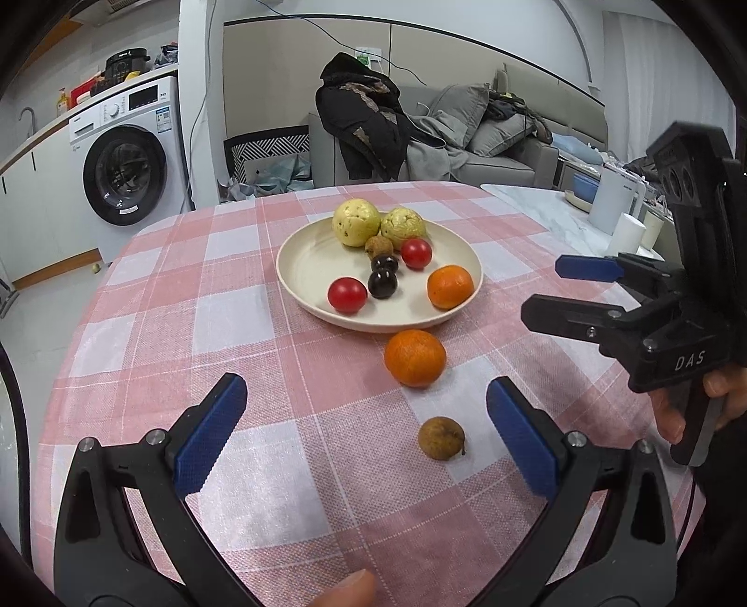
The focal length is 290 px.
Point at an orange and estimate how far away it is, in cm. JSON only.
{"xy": [413, 355], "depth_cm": 17.0}
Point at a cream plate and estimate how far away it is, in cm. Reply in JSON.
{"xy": [312, 257], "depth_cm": 30.2}
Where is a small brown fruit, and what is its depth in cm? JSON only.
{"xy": [439, 437], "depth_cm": 13.6}
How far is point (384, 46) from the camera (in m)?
1.384
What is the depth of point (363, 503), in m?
0.125
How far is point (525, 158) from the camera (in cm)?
147.2
